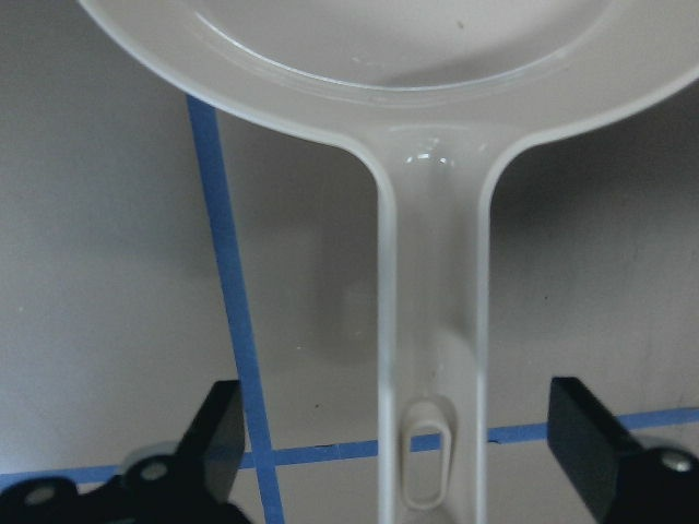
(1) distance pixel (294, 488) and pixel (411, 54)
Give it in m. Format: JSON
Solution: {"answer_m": 0.210}
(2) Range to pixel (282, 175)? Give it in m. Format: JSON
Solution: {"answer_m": 0.203}
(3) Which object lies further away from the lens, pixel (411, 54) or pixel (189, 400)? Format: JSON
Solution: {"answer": "pixel (189, 400)"}
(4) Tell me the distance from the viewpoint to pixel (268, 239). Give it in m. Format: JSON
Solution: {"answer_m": 0.212}
